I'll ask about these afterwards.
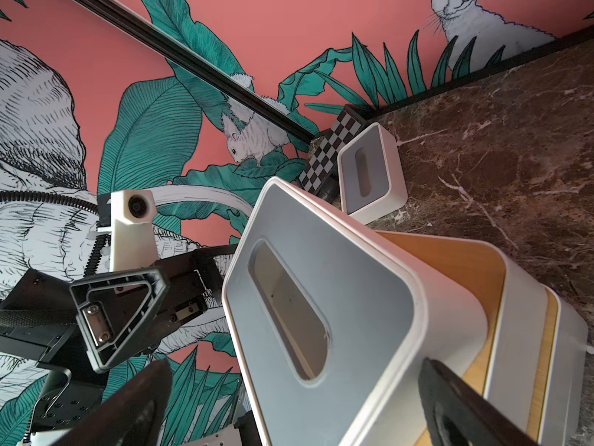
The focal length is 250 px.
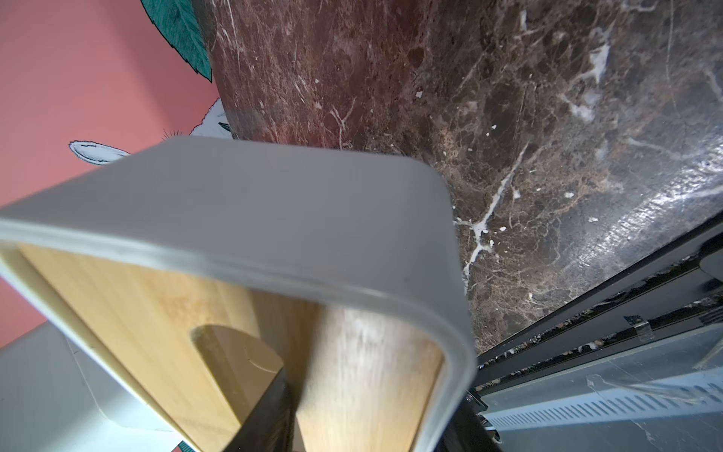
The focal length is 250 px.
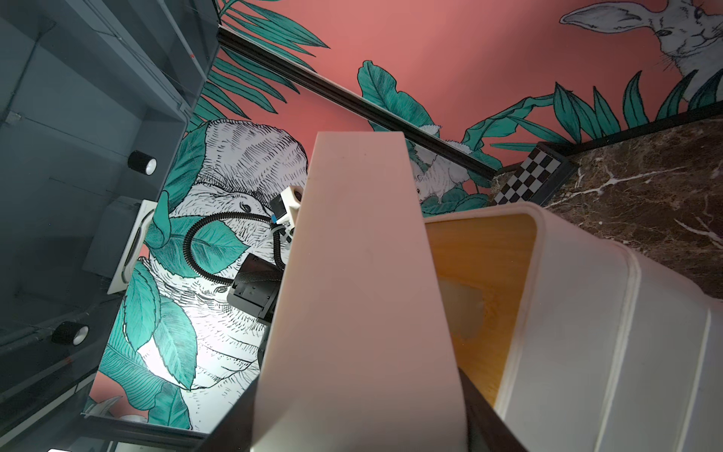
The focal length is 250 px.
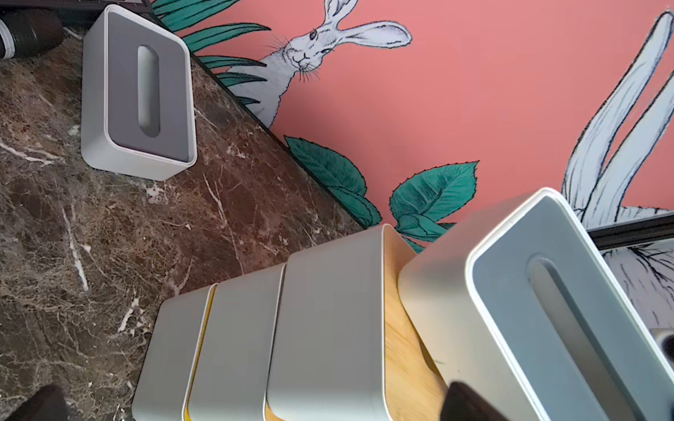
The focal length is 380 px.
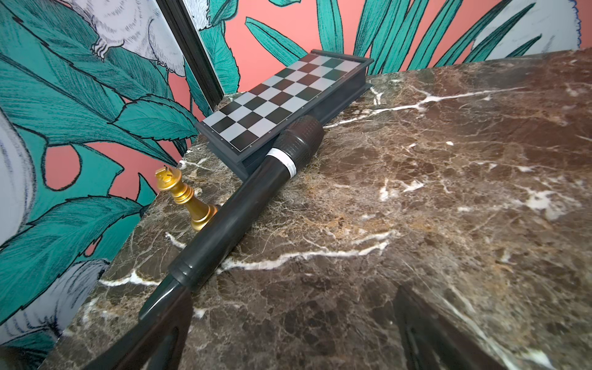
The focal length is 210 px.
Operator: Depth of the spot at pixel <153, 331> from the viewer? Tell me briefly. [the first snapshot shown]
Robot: The depth is 21.1 cm.
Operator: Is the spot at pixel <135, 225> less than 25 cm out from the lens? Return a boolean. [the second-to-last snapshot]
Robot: false
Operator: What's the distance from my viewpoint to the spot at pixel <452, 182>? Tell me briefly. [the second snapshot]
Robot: Estimated at 28.2 cm.
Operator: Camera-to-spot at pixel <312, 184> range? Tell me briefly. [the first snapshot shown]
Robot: The depth is 71.7 cm.
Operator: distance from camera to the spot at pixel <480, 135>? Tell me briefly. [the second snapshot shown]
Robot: It's about 23.6 cm away.
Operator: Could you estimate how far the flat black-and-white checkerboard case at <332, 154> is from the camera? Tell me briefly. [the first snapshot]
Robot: Estimated at 67.9 cm.
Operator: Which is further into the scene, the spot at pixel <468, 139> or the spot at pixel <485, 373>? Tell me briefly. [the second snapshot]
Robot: My answer is the spot at pixel <485, 373>.
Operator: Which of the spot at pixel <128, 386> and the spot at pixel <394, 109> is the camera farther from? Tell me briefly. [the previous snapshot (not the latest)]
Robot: My answer is the spot at pixel <394, 109>.
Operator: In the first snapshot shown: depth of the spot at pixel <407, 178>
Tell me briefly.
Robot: Looks like 52.1 cm.
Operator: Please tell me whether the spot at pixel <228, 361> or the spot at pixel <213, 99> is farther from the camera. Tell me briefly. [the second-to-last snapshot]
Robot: It would be the spot at pixel <213, 99>.
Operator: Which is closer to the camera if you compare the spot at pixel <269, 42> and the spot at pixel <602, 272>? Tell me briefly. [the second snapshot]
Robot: It's the spot at pixel <602, 272>.
